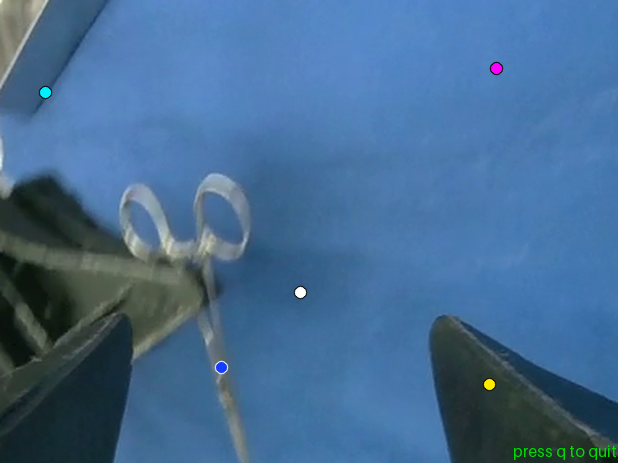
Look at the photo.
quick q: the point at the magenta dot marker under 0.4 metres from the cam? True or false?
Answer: true
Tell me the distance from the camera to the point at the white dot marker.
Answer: 0.332 metres
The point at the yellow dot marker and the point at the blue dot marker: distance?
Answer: 0.291 metres
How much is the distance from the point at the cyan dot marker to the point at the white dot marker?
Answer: 0.328 metres
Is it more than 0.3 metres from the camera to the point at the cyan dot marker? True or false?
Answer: true
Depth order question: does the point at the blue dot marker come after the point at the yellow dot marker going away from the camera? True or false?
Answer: true
